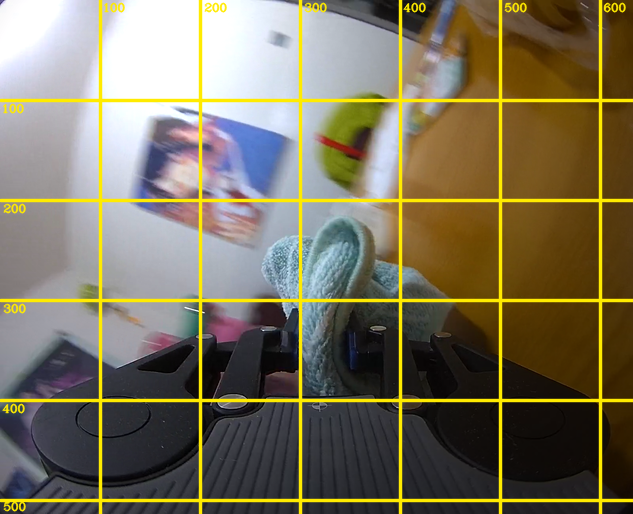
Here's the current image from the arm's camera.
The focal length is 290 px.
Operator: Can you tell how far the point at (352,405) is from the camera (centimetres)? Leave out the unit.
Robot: 5.7
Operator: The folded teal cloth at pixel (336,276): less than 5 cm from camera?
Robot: no
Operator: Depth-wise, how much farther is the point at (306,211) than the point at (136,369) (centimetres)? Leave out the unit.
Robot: 159.1
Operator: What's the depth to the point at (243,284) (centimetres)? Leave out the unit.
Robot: 179.4
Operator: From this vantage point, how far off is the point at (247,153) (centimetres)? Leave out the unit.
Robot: 154.0
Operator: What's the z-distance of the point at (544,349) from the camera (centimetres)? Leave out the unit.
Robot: 9.7
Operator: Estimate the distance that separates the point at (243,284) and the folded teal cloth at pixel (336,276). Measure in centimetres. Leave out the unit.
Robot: 177.2
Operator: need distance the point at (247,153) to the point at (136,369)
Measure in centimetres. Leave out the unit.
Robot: 163.0
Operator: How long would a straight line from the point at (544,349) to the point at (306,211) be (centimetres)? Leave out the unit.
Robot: 158.8
